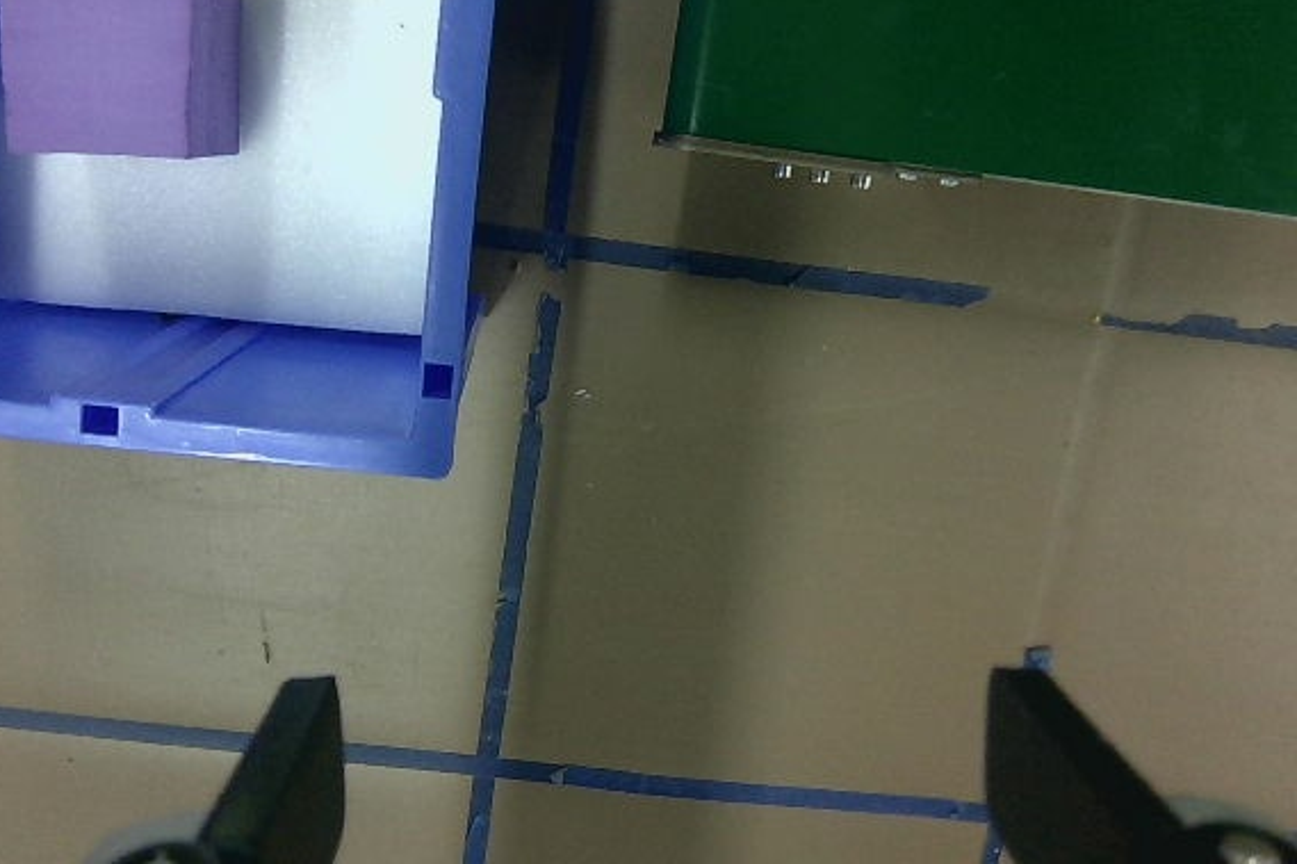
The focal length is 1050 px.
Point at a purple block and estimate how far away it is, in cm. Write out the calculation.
Location: (119, 53)
Endpoints: (4, 54), (239, 58)
Size in pixels = sqrt((239 - 4)^2 + (58 - 54)^2) = 235 px
Actual size: about 7.5 cm
Depth = focal length * actual size / size in pixels = 1050 * 7.5 / 235 = 33.5 cm
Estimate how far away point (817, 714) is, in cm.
47.4
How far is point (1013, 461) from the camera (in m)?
0.456
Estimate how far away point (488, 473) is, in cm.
45.1
